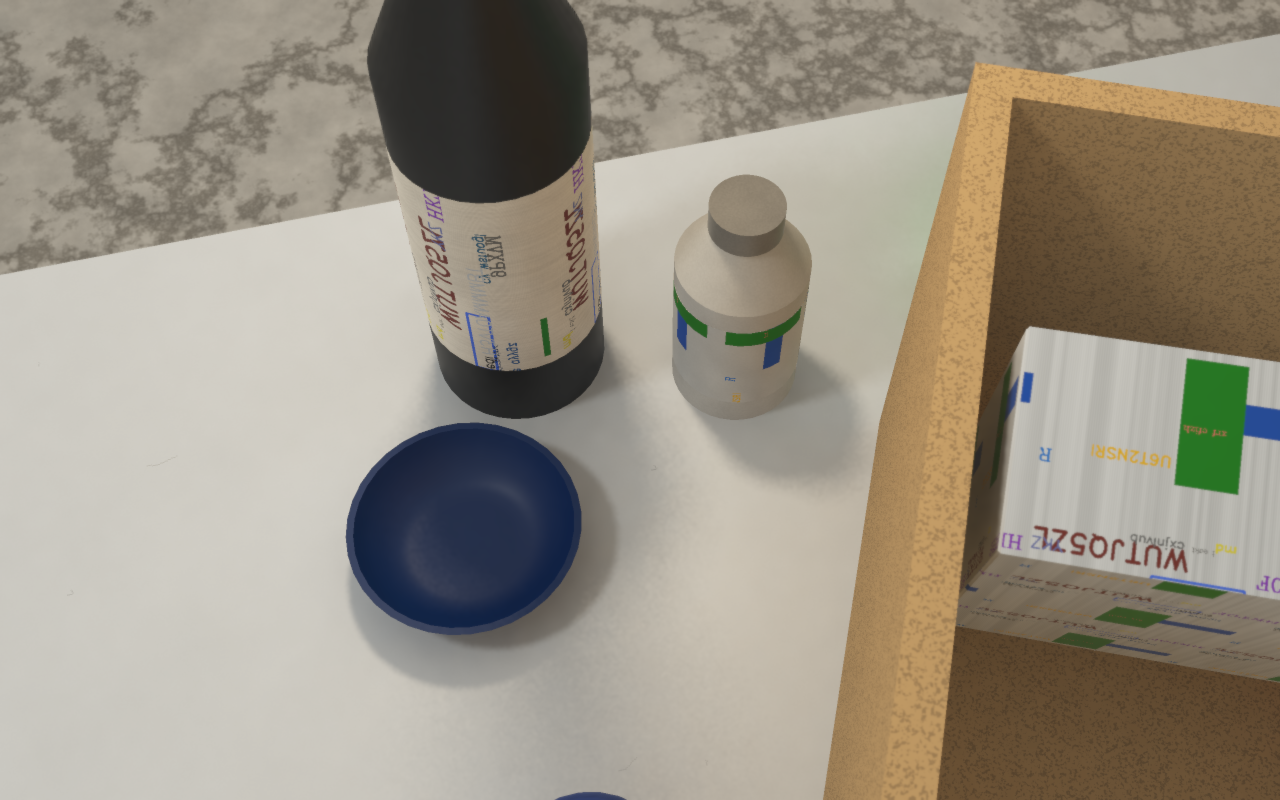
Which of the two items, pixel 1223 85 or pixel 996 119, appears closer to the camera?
pixel 996 119

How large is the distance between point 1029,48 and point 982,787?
161.5cm

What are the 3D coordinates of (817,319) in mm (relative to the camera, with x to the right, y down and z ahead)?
(82, -37, 654)

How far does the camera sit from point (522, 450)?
598mm

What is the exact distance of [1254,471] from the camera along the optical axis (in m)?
0.360

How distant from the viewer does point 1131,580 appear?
1.193 feet

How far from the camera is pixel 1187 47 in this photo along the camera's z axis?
1.964m

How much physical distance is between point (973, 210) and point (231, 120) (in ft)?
5.473

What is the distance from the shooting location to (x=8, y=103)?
1.930 m

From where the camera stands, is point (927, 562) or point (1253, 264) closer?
point (927, 562)

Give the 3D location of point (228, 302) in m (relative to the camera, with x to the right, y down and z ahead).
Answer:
(-0.192, -0.046, 0.662)

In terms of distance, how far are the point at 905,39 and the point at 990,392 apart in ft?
4.970

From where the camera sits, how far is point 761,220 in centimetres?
53.8

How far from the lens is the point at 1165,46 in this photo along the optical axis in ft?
6.447

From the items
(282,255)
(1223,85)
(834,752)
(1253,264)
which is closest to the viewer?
(1253,264)

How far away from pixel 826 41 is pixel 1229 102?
5.264 feet

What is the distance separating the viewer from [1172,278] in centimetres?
48.4
